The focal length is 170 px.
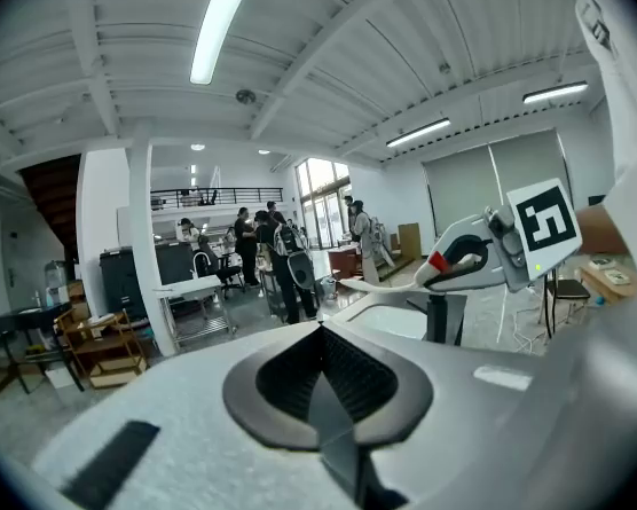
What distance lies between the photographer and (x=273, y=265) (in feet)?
7.016

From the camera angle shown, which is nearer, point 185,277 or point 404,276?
point 185,277

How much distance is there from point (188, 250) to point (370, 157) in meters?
4.619

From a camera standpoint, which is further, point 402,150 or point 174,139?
point 402,150

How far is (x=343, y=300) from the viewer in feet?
9.205

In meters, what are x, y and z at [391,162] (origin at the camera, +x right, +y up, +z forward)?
(2.113, 2.635, 4.352)

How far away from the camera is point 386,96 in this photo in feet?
5.824

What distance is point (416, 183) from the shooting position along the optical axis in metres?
4.064

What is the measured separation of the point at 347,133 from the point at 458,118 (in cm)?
226.9

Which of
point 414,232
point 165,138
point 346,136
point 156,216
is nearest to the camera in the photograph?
point 165,138

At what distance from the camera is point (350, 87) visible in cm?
157.9

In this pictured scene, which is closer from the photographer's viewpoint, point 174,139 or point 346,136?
point 174,139

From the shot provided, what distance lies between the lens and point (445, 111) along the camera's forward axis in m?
2.027

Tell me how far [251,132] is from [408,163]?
4.015 metres

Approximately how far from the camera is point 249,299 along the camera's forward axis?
8.400ft

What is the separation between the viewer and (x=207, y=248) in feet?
8.785

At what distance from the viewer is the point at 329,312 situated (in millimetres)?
2532

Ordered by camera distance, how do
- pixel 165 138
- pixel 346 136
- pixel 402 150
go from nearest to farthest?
pixel 165 138
pixel 346 136
pixel 402 150

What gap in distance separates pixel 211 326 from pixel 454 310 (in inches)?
91.53

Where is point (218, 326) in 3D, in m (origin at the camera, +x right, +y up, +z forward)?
(-1.220, -0.896, 1.897)

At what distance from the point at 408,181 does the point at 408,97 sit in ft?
8.793

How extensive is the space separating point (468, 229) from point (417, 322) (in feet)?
1.896

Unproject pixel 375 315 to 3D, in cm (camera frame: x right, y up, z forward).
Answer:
(26.1, -28.4, 76.9)
